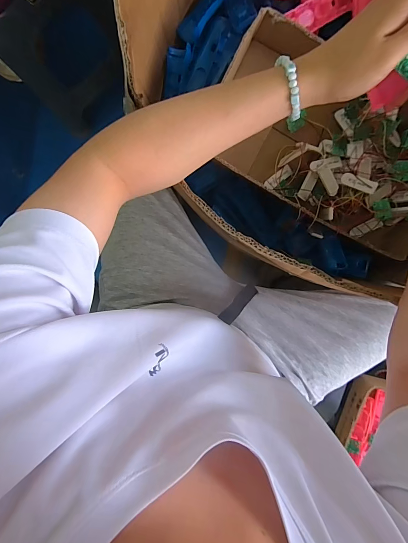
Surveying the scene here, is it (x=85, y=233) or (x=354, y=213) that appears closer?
(x=85, y=233)

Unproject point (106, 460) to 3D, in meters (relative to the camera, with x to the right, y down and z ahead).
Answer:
(-0.053, 0.102, 0.153)

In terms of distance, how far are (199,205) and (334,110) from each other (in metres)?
0.37

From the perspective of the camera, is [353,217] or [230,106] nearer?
[230,106]

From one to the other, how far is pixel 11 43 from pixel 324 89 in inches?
31.23

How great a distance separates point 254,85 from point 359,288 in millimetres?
240

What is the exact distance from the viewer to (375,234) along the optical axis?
1.916ft

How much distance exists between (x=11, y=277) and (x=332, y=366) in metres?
0.50

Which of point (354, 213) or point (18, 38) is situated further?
point (18, 38)

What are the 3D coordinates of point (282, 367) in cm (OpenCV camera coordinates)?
(12.5, 15.8, 49.0)

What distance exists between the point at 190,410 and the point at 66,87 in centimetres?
101.4

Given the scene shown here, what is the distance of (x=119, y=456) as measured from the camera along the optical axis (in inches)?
6.23

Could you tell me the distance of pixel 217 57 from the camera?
56.4cm

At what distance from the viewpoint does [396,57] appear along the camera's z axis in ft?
0.82

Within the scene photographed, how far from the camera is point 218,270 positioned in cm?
55.3

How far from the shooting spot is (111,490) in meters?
0.14

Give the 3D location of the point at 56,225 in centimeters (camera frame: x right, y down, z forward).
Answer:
(-11.9, -3.7, 22.8)

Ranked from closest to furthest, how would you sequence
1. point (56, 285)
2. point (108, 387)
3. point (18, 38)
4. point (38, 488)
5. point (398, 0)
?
point (38, 488)
point (108, 387)
point (56, 285)
point (398, 0)
point (18, 38)

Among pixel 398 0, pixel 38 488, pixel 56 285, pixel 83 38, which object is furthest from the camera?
pixel 83 38

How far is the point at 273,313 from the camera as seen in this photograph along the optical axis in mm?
530

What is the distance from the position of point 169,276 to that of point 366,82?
37.1 centimetres

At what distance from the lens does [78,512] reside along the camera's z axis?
13.0cm

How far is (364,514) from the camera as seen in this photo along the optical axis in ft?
0.69
